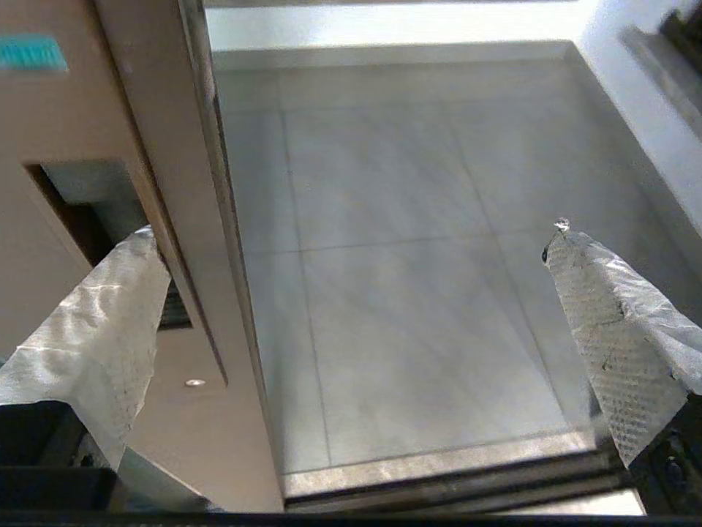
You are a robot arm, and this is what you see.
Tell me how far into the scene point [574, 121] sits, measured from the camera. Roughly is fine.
~6 ft

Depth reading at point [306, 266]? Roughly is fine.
~4 ft

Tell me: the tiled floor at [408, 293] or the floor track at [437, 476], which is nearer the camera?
The floor track

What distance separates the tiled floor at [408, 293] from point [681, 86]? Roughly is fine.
~3 ft

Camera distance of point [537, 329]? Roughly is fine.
~4 ft

